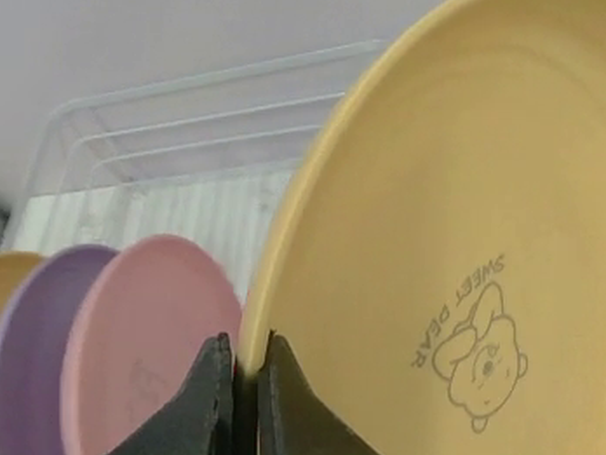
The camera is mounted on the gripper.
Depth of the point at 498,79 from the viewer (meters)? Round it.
Maybe 0.19 m.
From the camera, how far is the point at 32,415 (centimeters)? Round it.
The camera is 36 cm from the point at 32,415.
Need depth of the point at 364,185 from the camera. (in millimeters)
Looks like 168 mm.
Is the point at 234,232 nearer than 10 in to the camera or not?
no
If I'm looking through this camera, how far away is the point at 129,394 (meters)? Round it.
The camera is 0.36 m from the point at 129,394.
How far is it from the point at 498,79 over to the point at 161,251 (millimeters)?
That's roughly 262 mm.
